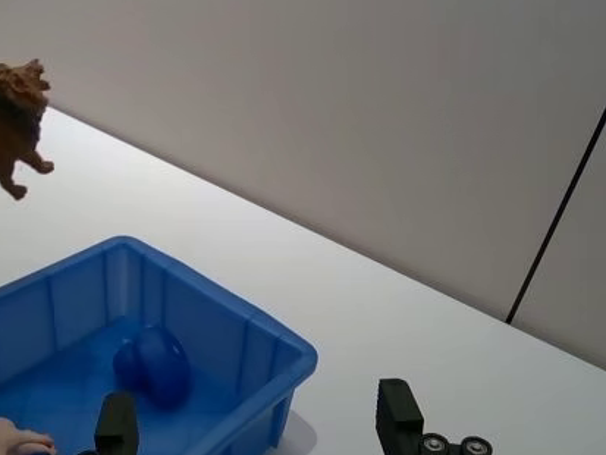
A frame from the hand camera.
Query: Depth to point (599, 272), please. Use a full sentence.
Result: The estimated depth of point (599, 272) from the camera is 47.9 cm.
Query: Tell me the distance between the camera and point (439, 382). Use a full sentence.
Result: From the viewpoint of this photo, point (439, 382) is 44.4 cm away.
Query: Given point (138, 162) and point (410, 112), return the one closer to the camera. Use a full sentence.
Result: Between point (138, 162) and point (410, 112), the one closer to the camera is point (410, 112).
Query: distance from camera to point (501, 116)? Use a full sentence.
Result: The distance from the camera to point (501, 116) is 48.2 cm.
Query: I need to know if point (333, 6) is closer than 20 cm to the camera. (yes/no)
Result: no
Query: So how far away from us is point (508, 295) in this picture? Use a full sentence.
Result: The picture puts point (508, 295) at a depth of 52.6 cm.
